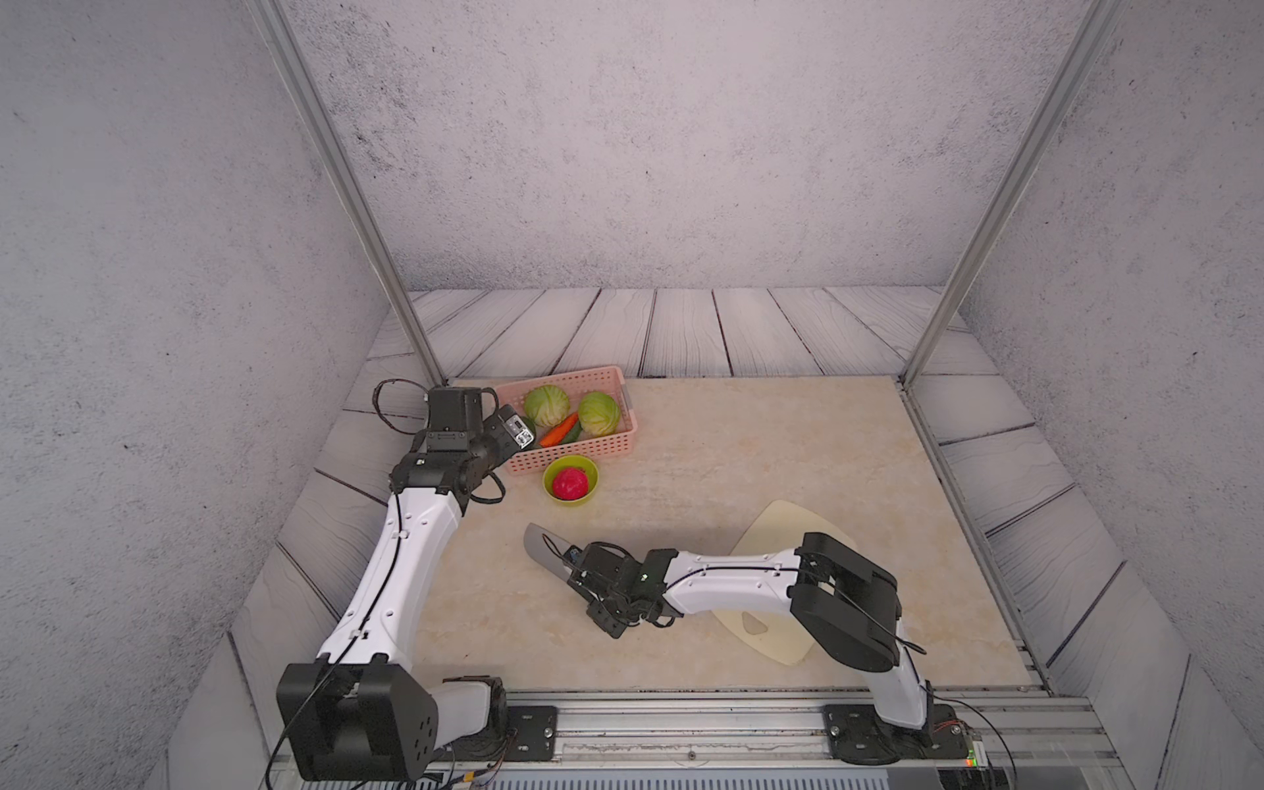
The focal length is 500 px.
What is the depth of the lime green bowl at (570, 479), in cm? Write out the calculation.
Edges: (541, 479), (600, 479)
Actual span: about 11.7 cm
Span in the image = 600 - 541 = 59 px
Distance from the camera = focal length * actual span / span in the image = 500 * 11.7 / 59 = 99.2 cm
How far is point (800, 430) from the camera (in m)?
1.140
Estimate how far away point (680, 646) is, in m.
0.834
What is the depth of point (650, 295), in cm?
109.4
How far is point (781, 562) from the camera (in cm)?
53.1
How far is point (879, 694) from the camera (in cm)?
59.9
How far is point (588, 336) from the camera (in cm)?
118.0
